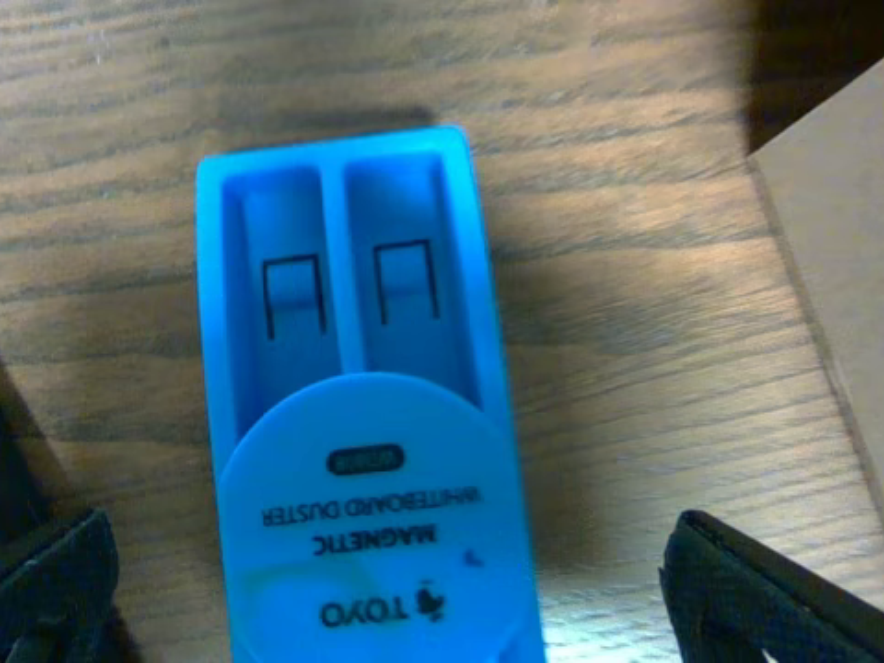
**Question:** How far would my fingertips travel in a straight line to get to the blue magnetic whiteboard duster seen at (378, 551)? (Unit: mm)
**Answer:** 3 millimetres from the fingertips.

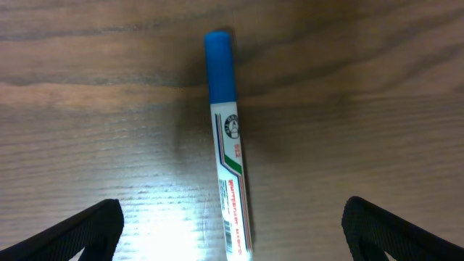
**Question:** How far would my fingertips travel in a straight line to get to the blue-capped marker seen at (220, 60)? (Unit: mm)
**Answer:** 80 millimetres from the fingertips.

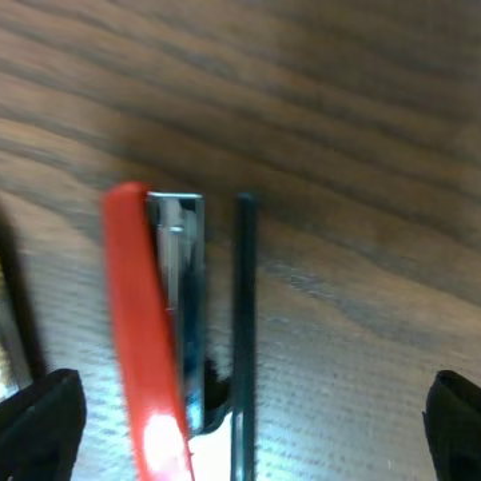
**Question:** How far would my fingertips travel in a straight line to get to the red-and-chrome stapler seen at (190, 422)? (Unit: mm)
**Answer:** 34 millimetres from the fingertips.

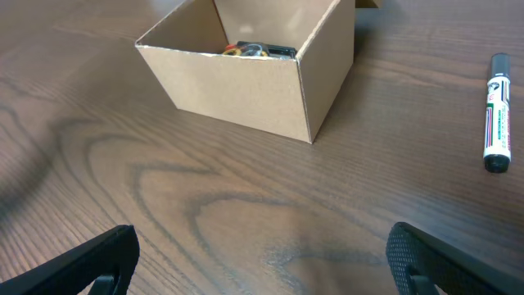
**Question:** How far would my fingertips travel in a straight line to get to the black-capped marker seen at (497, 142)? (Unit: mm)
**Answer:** 218 millimetres from the fingertips.

